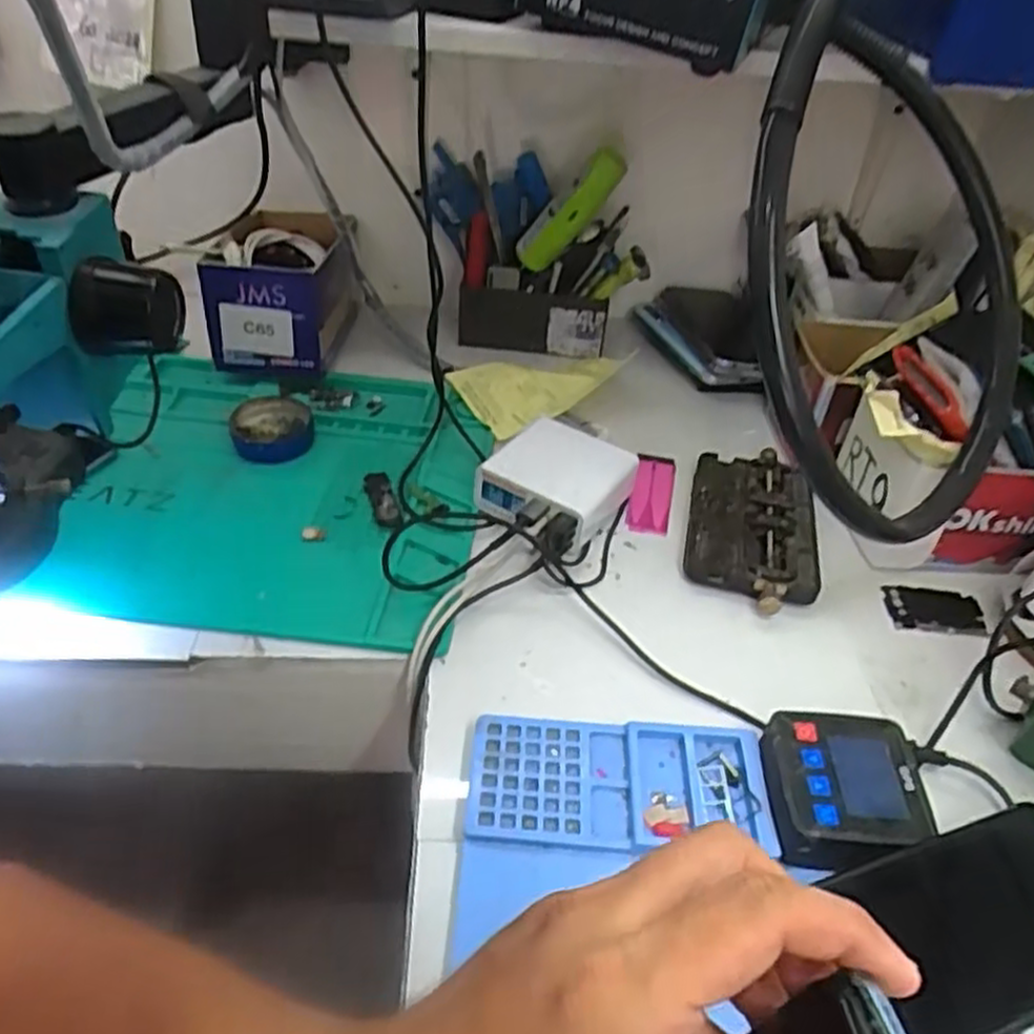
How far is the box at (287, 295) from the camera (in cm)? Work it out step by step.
Opposite edges: (279, 211), (279, 378)
Real span parallel to the image plane ≈ 15.0 cm
Span in the image = 378 − 211 = 167 px
Focal length ≈ 800 px
Depth = focal length × real span / span in the image = 800 × 15.0 / 167 = 71.9 cm
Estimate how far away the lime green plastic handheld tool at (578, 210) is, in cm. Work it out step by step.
Opposite edges: (622, 155), (521, 267)
Real span parallel to the image plane ≈ 13.0 cm
Span in the image = √((622 − 521)² + (267 − 155)²) = 151 px
Depth = focal length × real span / span in the image = 800 × 13.0 / 151 = 68.9 cm
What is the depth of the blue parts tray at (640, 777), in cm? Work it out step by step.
Opposite edges: (466, 781), (766, 797)
Real span parallel to the image plane ≈ 15.4 cm
Span in the image = √((766 − 466)² + (797 − 781)²) = 300 px
Depth = focal length × real span / span in the image = 800 × 15.4 / 300 = 41.1 cm
